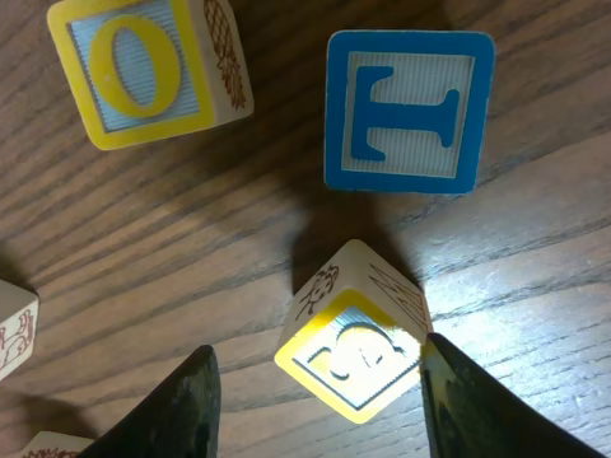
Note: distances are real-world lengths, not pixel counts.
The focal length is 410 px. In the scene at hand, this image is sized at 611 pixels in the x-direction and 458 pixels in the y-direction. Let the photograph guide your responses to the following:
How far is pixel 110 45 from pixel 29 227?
3.32 inches

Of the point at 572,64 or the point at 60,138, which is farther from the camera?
the point at 60,138

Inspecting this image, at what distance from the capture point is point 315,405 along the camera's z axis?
14.5 centimetres

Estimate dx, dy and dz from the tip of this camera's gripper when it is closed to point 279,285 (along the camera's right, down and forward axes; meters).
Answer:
(-0.009, -0.017, 0.035)

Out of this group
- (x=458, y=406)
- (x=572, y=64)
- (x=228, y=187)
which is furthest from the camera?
(x=228, y=187)

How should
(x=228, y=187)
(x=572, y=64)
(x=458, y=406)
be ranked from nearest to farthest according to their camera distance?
(x=458, y=406)
(x=572, y=64)
(x=228, y=187)

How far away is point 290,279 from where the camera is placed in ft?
0.423

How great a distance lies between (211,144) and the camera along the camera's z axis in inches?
4.64

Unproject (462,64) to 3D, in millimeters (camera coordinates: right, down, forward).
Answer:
(28, -30, 74)

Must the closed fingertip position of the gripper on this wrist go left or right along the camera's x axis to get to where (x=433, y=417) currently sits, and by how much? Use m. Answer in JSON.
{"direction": "right", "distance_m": 0.027}

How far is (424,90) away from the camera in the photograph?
76 millimetres

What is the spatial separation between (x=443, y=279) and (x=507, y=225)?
0.076 feet

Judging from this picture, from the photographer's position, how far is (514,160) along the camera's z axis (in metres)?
0.107

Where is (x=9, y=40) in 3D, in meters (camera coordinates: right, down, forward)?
(-0.084, -0.054, 0.117)

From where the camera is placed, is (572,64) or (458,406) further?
(572,64)

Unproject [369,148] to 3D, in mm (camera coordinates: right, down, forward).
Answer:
(13, -16, 81)

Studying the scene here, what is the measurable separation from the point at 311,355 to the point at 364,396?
1.7 cm

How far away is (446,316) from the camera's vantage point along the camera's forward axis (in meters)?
0.125

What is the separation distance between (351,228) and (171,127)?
0.188ft

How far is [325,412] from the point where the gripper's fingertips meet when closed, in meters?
0.059

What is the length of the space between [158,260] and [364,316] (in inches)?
2.88

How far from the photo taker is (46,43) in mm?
115

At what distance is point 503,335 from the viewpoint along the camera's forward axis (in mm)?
124

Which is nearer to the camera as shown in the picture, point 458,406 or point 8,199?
point 458,406

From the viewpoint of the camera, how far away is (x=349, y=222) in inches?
4.70

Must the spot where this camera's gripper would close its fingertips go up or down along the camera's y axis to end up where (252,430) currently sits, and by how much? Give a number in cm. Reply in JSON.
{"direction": "down", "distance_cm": 4.1}

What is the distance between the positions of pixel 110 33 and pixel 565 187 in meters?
0.114
